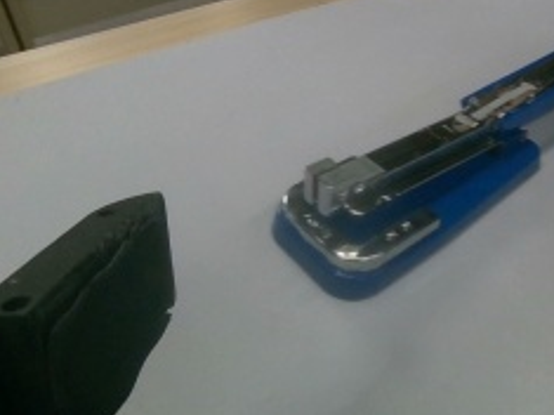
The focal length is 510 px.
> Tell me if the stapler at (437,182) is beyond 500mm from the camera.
No
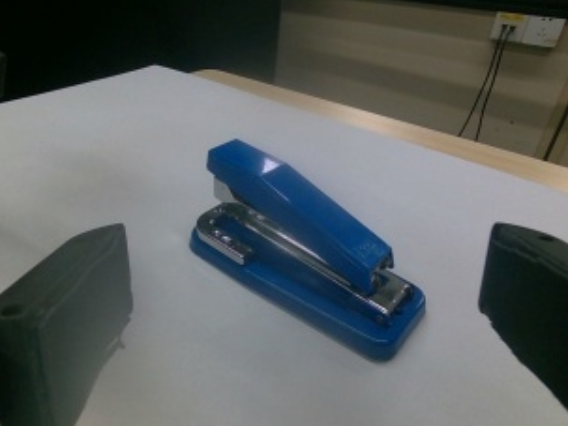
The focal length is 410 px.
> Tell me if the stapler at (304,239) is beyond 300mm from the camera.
No
